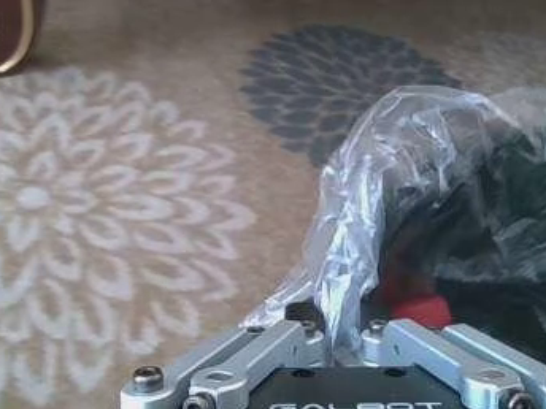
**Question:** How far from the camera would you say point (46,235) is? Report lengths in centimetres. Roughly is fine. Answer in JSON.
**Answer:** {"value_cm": 62}

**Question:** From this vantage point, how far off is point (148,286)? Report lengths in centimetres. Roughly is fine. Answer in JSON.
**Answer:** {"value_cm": 60}

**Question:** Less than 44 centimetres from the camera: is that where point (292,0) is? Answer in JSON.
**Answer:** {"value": false}

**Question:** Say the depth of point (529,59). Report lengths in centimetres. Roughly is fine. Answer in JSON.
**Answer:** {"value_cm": 107}

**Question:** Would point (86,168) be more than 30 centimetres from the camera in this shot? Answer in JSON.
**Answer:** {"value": true}

